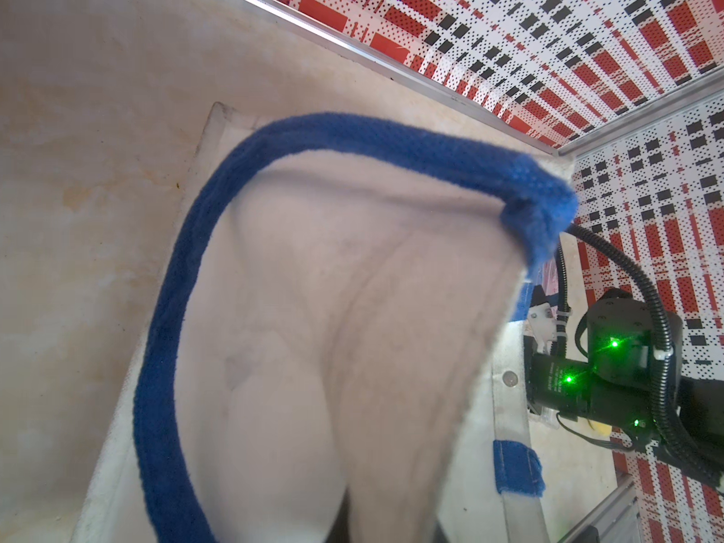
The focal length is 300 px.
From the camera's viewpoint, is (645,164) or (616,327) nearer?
(616,327)

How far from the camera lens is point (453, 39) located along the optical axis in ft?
1.594

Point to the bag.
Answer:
(321, 328)

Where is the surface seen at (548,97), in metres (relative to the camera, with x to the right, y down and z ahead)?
(0.391, -0.341, 0.608)

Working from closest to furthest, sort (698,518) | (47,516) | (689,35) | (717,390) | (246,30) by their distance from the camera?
1. (47,516)
2. (717,390)
3. (246,30)
4. (689,35)
5. (698,518)

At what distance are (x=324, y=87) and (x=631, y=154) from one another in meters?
0.732

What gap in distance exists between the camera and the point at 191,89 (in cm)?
32.5

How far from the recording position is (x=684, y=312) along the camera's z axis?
1.954ft

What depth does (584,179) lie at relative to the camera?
0.758 meters

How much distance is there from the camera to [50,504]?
22.9 centimetres

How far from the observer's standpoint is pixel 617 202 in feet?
2.287

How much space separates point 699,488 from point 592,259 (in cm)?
48.4

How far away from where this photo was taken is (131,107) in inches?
11.58

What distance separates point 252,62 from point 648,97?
78.4 centimetres

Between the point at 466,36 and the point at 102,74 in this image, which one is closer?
the point at 102,74

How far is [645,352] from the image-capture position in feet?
0.806

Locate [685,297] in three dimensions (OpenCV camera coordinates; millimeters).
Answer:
(680, 51, 595)

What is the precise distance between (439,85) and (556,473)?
0.696m
